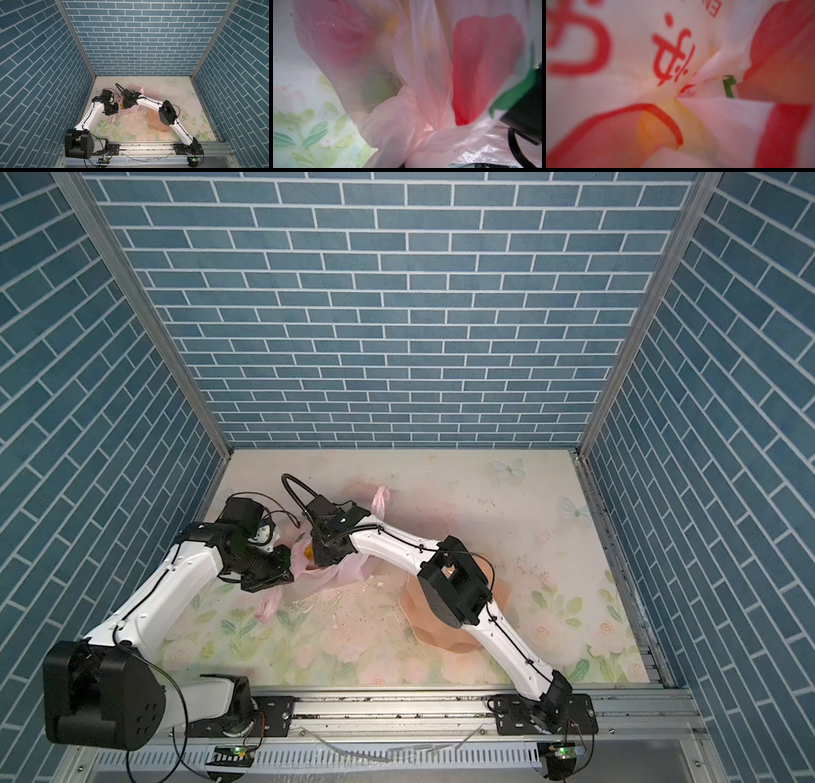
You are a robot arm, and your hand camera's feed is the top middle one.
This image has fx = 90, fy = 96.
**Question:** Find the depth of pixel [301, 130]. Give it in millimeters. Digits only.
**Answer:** 156

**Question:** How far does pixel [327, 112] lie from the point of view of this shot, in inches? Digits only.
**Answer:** 6.4

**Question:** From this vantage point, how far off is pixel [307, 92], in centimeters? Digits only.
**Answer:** 14.5

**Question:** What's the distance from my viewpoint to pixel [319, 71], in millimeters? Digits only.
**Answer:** 141

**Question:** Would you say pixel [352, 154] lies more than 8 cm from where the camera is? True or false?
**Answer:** true

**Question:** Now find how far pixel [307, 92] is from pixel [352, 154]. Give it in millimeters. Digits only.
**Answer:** 141

